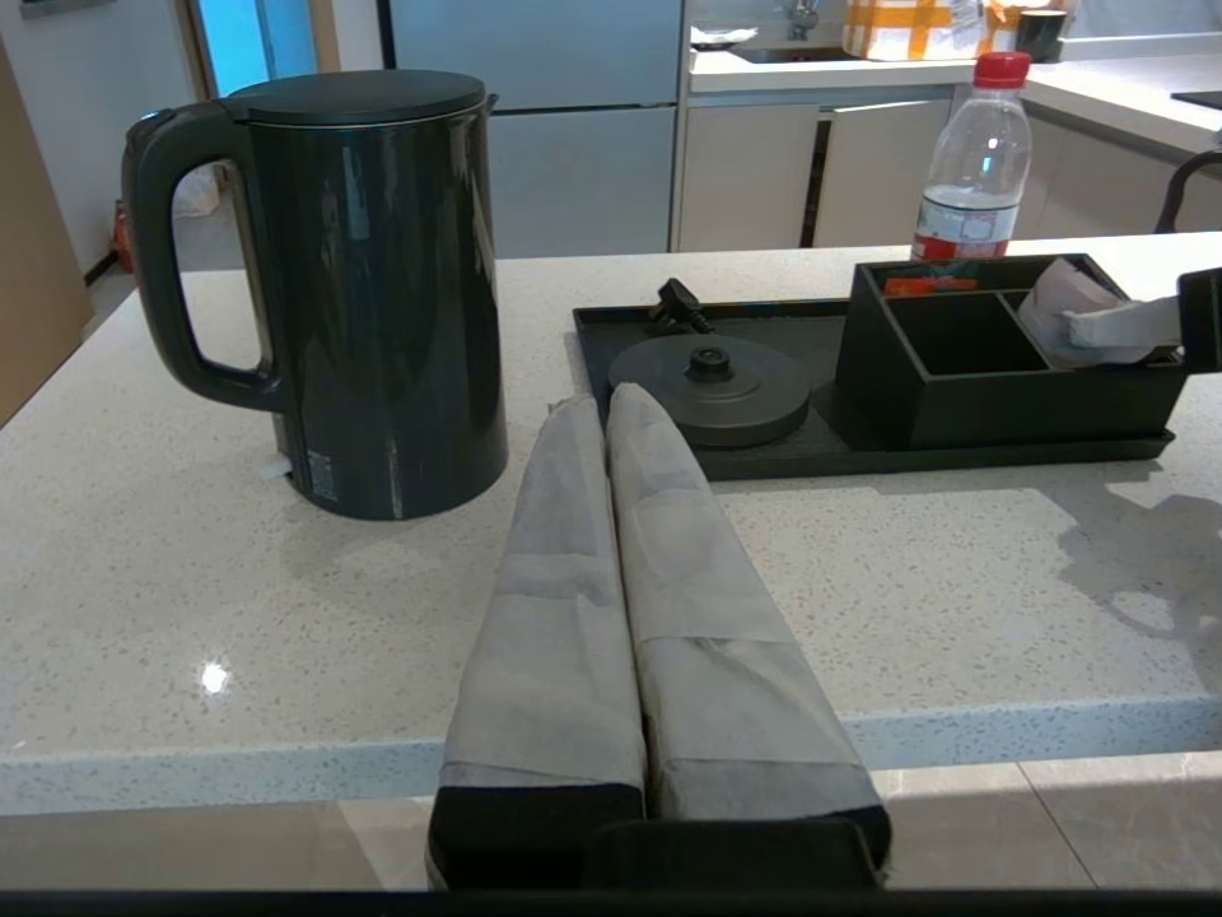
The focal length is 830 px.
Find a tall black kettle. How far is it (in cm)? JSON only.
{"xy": [353, 148], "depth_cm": 37.8}
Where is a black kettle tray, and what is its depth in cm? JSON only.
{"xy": [834, 447], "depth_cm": 54.0}
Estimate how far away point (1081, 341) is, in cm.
48.5
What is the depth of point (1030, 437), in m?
0.515
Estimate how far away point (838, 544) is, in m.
0.464
